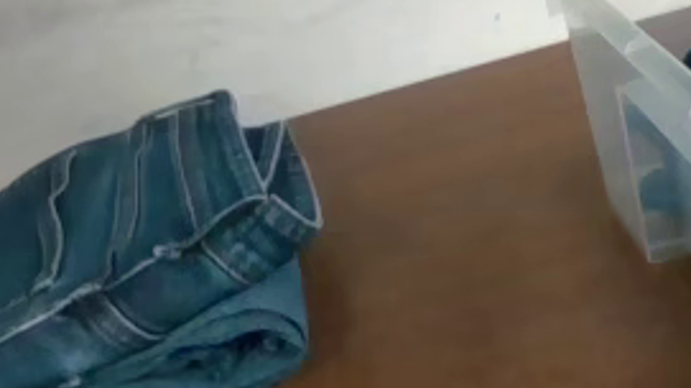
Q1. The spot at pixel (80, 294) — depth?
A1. That's 38.1 centimetres.

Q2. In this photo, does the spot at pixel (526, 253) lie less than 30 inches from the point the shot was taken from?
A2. yep

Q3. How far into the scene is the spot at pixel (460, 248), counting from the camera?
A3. Somewhere near 43.0 centimetres.

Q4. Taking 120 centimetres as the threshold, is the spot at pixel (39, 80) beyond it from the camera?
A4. nope

